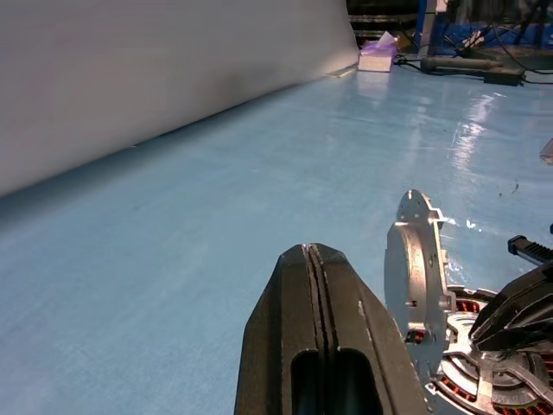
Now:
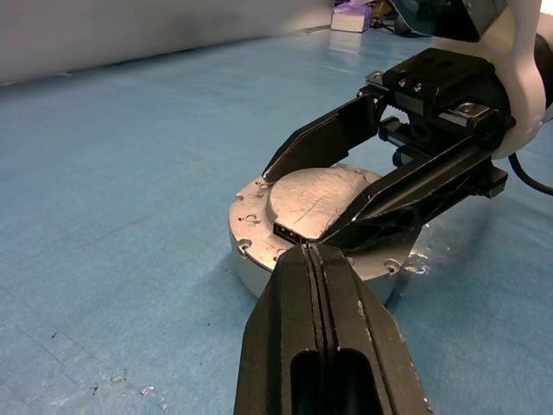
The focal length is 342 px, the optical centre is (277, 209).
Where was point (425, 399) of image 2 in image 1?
on the gripper
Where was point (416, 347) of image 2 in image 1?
out of view
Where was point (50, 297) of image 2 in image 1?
out of view
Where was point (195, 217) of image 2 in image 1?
hidden
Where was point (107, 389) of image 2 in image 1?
out of view
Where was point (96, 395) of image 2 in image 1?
out of view
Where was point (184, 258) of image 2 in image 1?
hidden
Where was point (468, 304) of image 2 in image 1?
out of view
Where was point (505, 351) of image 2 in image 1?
out of view
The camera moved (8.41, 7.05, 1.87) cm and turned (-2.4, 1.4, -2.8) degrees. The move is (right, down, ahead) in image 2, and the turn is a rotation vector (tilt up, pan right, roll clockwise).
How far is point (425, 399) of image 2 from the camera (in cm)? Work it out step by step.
Match in image 1: it moves with the camera, so can't triangulate
Estimated depth ≈ 5.4 cm
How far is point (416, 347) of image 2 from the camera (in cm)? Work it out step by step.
Match in image 1: out of view, so can't triangulate
Estimated depth ≈ 14.1 cm
